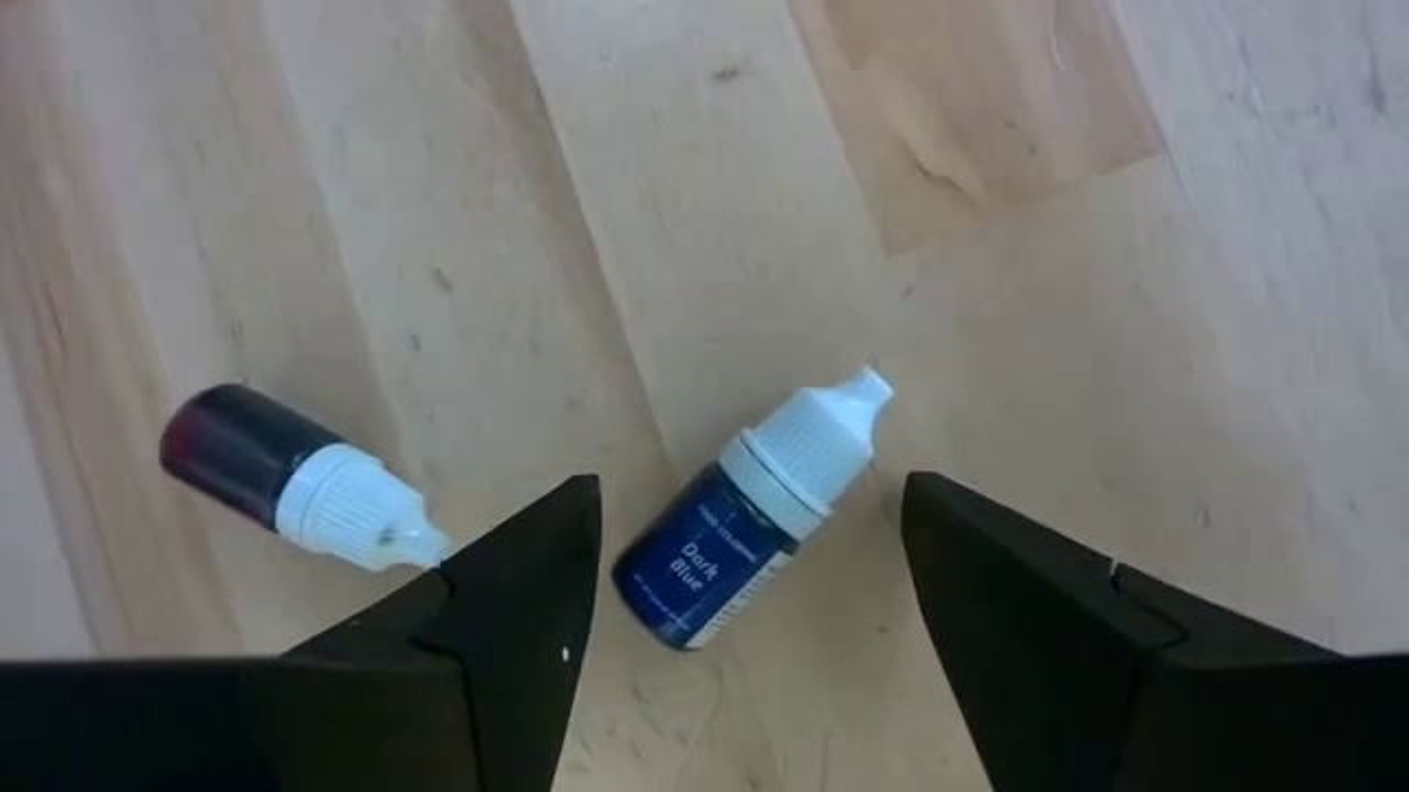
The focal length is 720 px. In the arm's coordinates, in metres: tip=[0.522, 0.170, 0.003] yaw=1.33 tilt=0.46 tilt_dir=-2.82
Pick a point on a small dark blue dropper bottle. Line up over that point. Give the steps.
Small dark blue dropper bottle: at (738, 524)
Going straight down, the gripper lands at: (768, 514)
Gap right in the image ≈ -0.002 m
Gap up in the image ≈ 0.000 m
Image right, in the arm's axes = (cos(yaw), sin(yaw)) = (cos(1.33), sin(1.33)) = (0.238, 0.971)
Image up, in the arm's axes = (-sin(yaw), cos(yaw)) = (-0.971, 0.238)
Move = gap right × image right + gap up × image up = -0.002 × (0.238, 0.971) + 0.000 × (-0.971, 0.238) = (0.000, -0.002) m
New position = tip + move = (0.522, 0.170) + (0.000, -0.002) = (0.522, 0.168) m
Distance to move = √(0.000² + (-0.002)²) = 0.002 m
Lined up before the move (within 0.02 m)? 0.002 < 0.02, so yes
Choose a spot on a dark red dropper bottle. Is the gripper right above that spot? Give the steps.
Dark red dropper bottle: at (289, 467)
Going straight down, the gripper lands at: (768, 514)
Gap right in the image ≈ -0.076 m
Gap up in the image ≈ 0.007 m
Image right, in the arm's axes = (cos(yaw), sin(yaw)) = (cos(1.33), sin(1.33)) = (0.238, 0.971)
Image up, in the arm's axes = (-sin(yaw), cos(yaw)) = (-0.971, 0.238)
Move = gap right × image right + gap up × image up = -0.076 × (0.238, 0.971) + 0.007 × (-0.971, 0.238) = (-0.025, -0.072) m
New position = tip + move = (0.522, 0.170) + (-0.025, -0.072) = (0.497, 0.098) m
Distance to move = √((-0.025)² + (-0.072)²) = 0.076 m
Lined up (within 0.02 m)? 0.076 ≥ 0.02, so no
